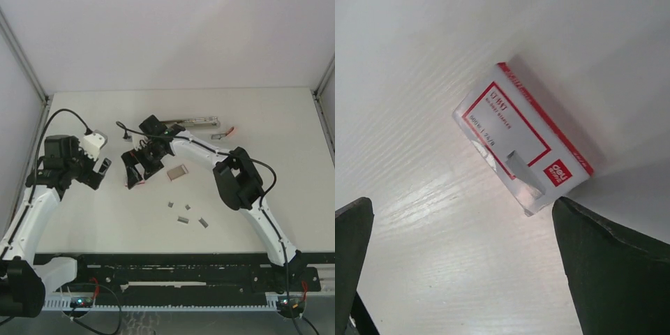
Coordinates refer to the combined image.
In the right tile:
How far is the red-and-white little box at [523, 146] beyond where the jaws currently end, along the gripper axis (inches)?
Close to 0.8 in.
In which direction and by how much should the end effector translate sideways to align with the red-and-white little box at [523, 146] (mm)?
It comes to 30 mm to the right.
